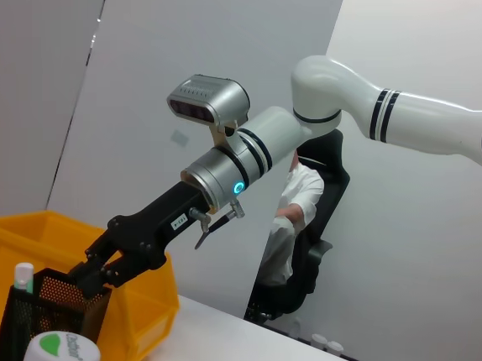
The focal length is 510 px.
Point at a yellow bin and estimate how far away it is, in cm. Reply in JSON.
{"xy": [4, 245], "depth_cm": 55.6}
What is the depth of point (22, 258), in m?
0.553
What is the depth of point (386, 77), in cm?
241.4
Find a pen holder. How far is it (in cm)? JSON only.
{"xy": [56, 306], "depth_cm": 43.8}
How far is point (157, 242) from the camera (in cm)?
50.5
